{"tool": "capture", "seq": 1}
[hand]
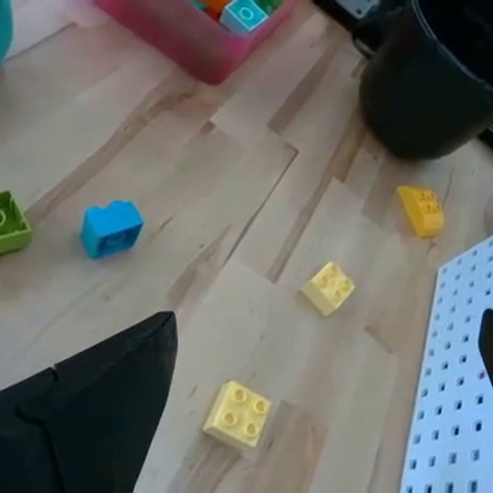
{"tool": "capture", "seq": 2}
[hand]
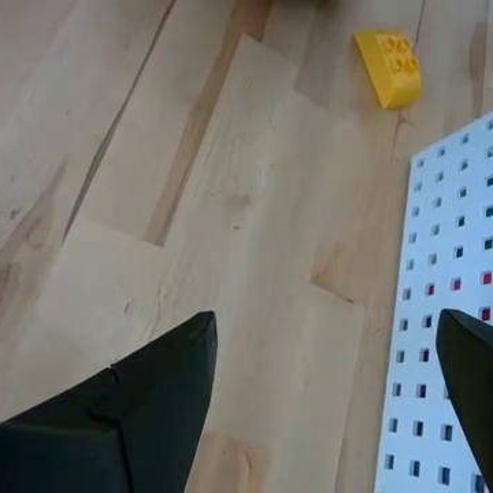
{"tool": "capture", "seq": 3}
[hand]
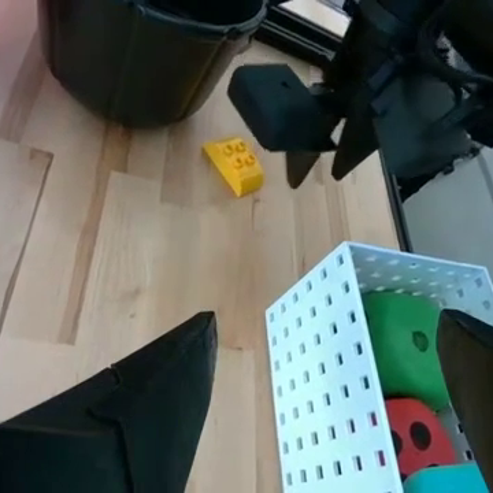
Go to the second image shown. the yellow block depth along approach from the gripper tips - 249 mm.
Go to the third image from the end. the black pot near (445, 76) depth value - 430 mm.
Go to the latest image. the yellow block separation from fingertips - 333 mm.
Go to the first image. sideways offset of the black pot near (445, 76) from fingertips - 139 mm right.
